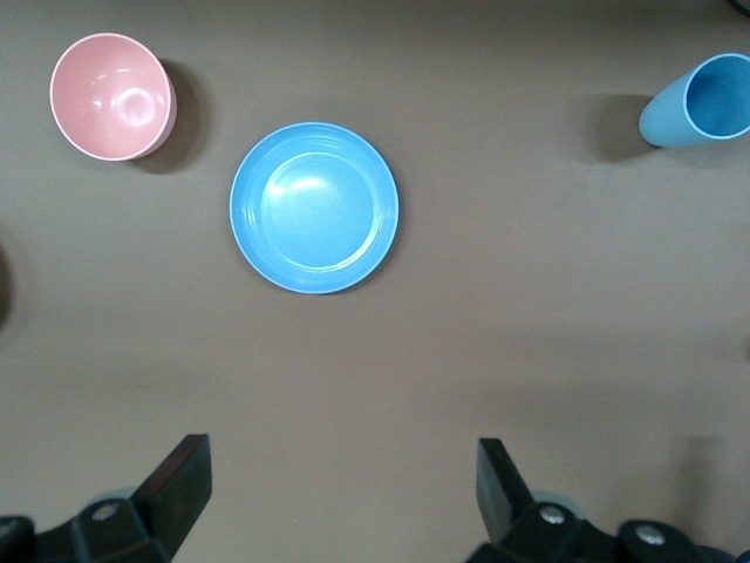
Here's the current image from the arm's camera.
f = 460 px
In the eye-in-hand camera, the up/down gap between the gripper's aim and the blue plate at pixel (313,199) is 115 mm up.
Counting only the direction the gripper points, the blue plate is ahead of the jaw tips by 399 mm.
I need to move sideways to line up with the blue plate, and the move is 63 mm to the left.
